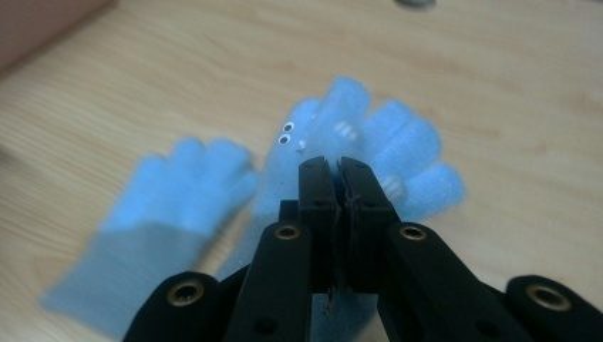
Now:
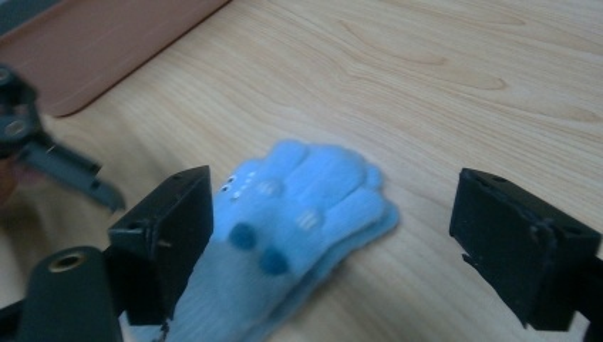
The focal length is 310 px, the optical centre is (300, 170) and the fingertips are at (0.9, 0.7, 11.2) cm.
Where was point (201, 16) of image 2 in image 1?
[58, 30]
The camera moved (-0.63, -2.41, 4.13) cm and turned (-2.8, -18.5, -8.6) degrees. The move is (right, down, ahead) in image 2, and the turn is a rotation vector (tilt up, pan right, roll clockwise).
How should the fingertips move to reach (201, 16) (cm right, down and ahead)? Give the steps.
Match in image 1: (58, 30)
Lens distortion: small
Corrected for the turn = (58, 30) rotated by (2.8, 18.5, 8.6) degrees = (207, 12)
Disparity in x = 207 - 201 = 6 px, too small to triangulate
Depth ≈ 29.9 cm
Right of the camera ≈ -9.7 cm
Down from the camera ≈ -15.0 cm
Offset = (right, down, depth) - fingertips = (-9.7, -15.0, 29.9) - (0.9, 0.7, 11.2) = (-10.6, -15.7, 18.7) cm
Between the fingers? no
